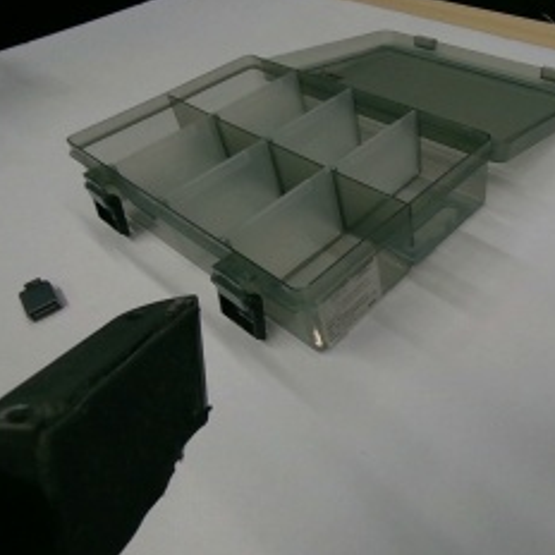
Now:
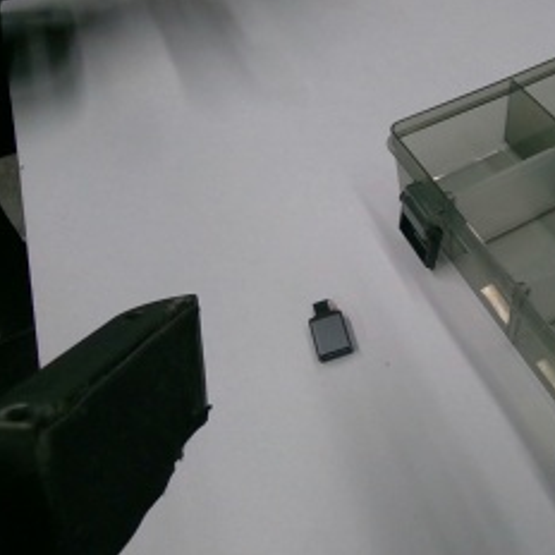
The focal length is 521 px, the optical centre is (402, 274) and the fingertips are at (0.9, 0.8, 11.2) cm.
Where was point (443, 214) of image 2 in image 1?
[114, 182]
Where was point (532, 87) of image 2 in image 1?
[191, 99]
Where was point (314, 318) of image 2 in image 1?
[24, 291]
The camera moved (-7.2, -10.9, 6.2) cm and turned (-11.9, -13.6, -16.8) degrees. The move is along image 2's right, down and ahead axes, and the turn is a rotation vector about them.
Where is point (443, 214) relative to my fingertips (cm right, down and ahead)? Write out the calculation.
Match in image 1: (114, 182)
Lens distortion: small
Without the rotation = (114, 182) rotated by (11.9, 13.6, 16.8) degrees = (296, 17)
Parallax in y = 17 - 214 = -197 px
Pixels from centre = 17 - 274 = -257 px
Depth = (focal length * move down - pixels from centre * move ahead) / parallax = (521 * (-10.9) - (-257) * 6.2) / (-197) = (-5678.9 - (-1593.4)) / (-197) = -4085.5 / (-197) = 20.7 cm
Right of the camera = (x - centre x) * depth / focal length = (443 - 402) * 20.7 / 521 = 1.6 cm
Down from the camera = (y - centre y) * depth / focal length = (214 - 274) * 20.7 / 521 = -2.4 cm
Offset = (right, down, depth) - fingertips = (1.6, -2.4, 20.7) - (0.9, 0.8, 11.2) = (0.7, -3.2, 9.5) cm
Would closing now pinch that exact spot? no
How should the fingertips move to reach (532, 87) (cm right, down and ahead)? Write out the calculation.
Match in image 1: (191, 99)
Lens distortion: small
Without the rotation = (191, 99) rotated by (11.9, 13.6, 16.8) degrees = (386, -58)
Parallax in x = 386 - 532 = -146 px
Pixels from centre = 386 - 402 = -16 px
Depth = (focal length * move right - pixels from centre * move ahead) / parallax = (521 * (-7.2) - (-16) * 6.2) / (-146) = (-3751.2 - (-99.2)) / (-146) = -3652 / (-146) = 25.0 cm
Right of the camera = (x - centre x) * depth / focal length = (532 - 402) * 25.0 / 521 = 6.2 cm
Down from the camera = (y - centre y) * depth / focal length = (87 - 274) * 25.0 / 521 = -9.0 cm
Offset = (right, down, depth) - fingertips = (6.2, -9.0, 25.0) - (0.9, 0.8, 11.2) = (5.3, -9.8, 13.8) cm
Would closing now pinch that exact spot? no
